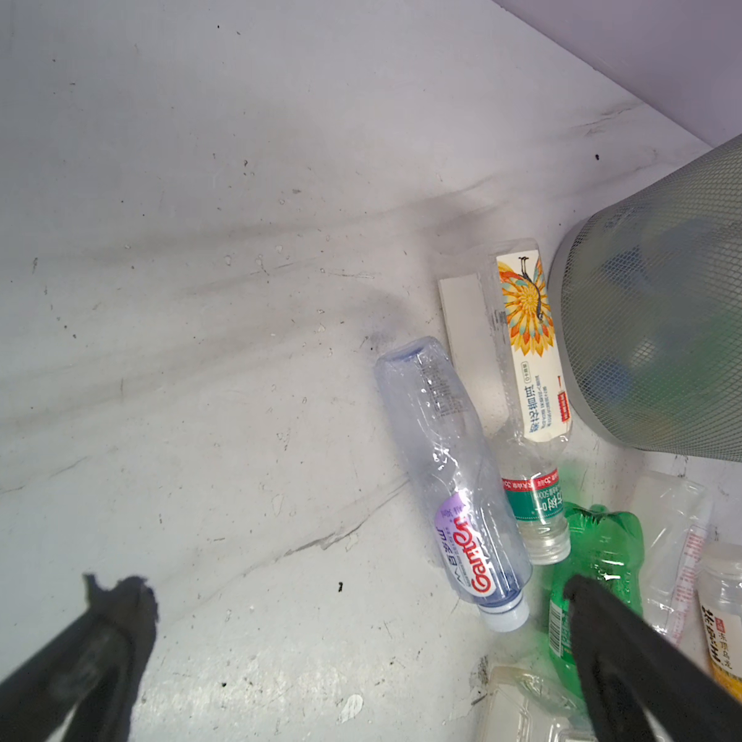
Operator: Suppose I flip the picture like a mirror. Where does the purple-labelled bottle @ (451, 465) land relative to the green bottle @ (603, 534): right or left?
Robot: right
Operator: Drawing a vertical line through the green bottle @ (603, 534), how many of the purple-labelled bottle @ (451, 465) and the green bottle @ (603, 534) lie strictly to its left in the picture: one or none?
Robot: one
